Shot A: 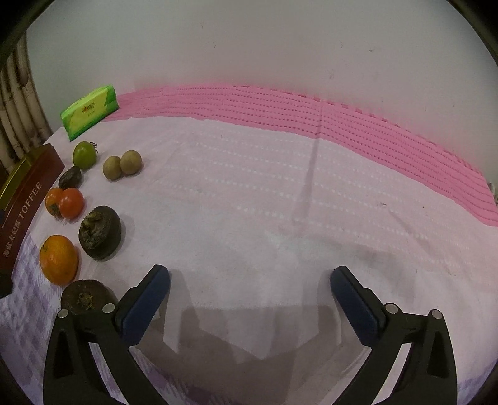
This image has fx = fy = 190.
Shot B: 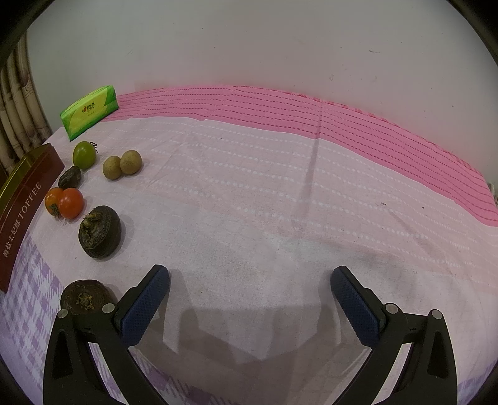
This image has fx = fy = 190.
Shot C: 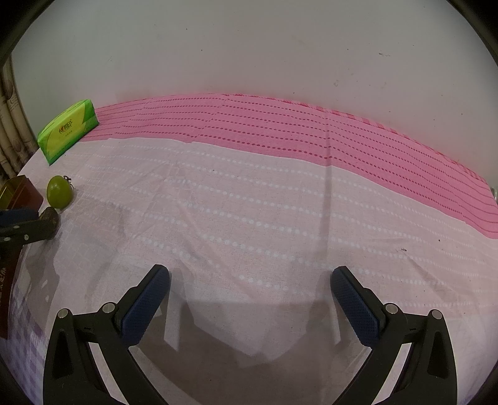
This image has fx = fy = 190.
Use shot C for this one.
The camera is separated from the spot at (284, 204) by 0.144 m.
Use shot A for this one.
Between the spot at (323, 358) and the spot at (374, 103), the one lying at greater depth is the spot at (374, 103).
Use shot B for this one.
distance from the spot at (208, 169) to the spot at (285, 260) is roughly 0.104 m
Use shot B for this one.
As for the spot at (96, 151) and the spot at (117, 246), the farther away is the spot at (96, 151).
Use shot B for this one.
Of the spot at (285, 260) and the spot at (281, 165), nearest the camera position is the spot at (285, 260).
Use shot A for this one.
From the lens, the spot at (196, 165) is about 0.171 m away.
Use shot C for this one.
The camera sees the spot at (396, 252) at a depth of 0.116 m.
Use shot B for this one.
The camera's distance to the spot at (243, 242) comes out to 0.124 m.
